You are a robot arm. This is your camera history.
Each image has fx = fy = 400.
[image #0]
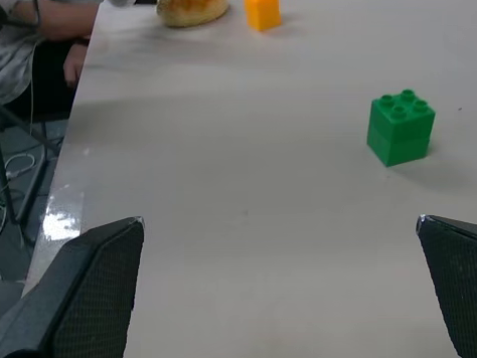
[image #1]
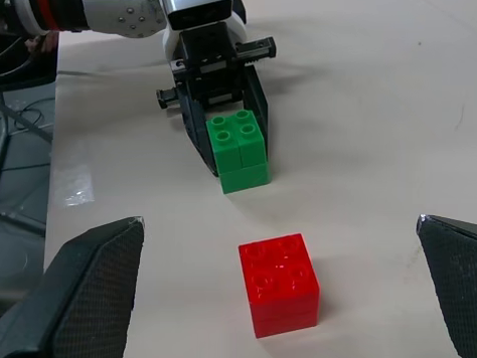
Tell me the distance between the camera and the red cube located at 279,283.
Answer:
16.0 centimetres
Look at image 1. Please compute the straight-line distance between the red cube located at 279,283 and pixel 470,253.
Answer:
9.1 centimetres
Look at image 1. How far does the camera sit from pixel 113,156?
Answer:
29.1 centimetres
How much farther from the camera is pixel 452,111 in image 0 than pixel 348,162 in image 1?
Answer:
5.0 centimetres
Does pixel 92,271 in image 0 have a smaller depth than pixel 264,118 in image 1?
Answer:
Yep
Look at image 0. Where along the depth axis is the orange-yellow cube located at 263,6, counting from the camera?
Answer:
46.1 centimetres
